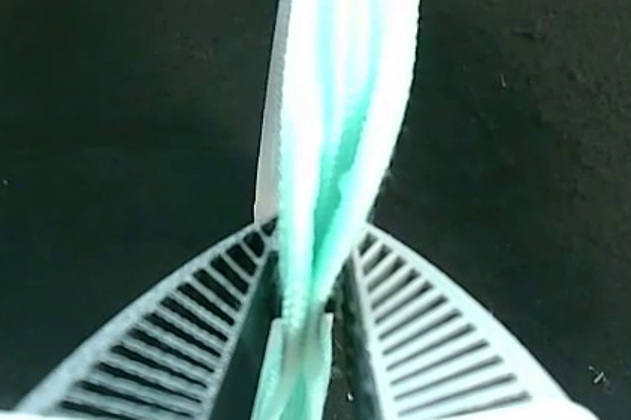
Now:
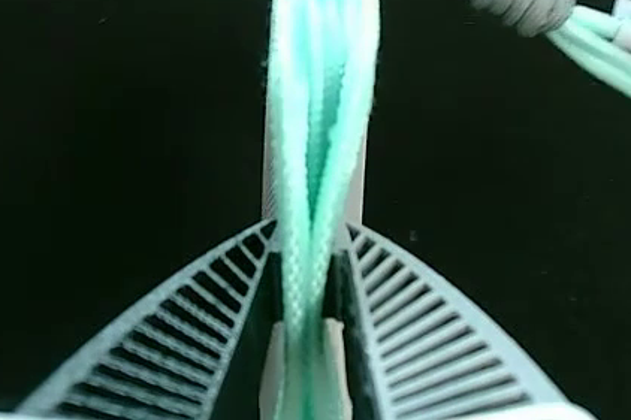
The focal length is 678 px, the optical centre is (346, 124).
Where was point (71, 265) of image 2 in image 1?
[12, 13]
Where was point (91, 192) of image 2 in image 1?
out of view
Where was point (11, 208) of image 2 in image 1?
out of view
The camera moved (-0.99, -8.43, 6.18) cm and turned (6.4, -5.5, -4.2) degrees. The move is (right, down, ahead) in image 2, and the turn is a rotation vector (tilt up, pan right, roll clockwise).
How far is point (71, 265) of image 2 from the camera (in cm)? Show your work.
Same point in image 1: (12, 13)
Lens distortion: small
With the camera's turn undone = (12, 13) rotated by (-6.4, 5.5, 4.2) degrees = (99, 72)
Shift in y = 72 − 265 = -193 px
Pixels from centre = 72 − 124 = -52 px
Depth = (focal length × move down − pixels from centre × move ahead) ÷ shift = (678 × (-8.43) − (-52) × 6.18) ÷ (-193) = (-5715.54 − (-321.36)) ÷ (-193) = -5394.18 ÷ (-193) = 27.9 cm
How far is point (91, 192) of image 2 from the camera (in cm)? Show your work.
Same point in image 1: out of view, so can't triangulate
Estimated depth ≈ 29.9 cm
